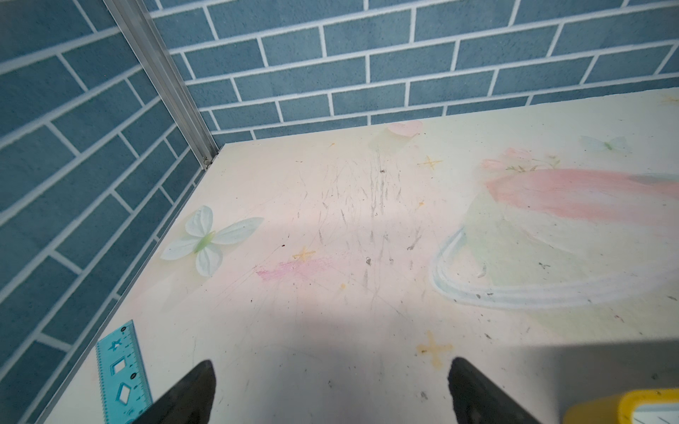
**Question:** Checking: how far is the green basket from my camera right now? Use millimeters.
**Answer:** I don't see any green basket in this image.

**Question:** Say the depth of the point at (588, 139). Use millimeters.
**Answer:** 289 mm.

**Question:** whats closer to the camera the point at (458, 308) or the point at (358, 243)
**Answer:** The point at (458, 308).

**Question:** Check whether the camera can see a blue ruler. (Y/N)
**Answer:** Y.

